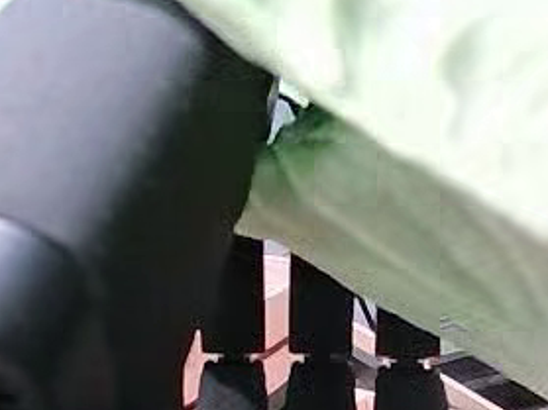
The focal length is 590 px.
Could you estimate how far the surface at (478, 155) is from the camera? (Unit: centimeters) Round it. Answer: 8
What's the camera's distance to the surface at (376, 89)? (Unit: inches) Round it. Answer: 3
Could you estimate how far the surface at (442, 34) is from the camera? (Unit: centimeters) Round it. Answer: 8
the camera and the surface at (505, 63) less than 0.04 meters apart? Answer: no
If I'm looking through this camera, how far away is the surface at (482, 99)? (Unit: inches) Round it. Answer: 3
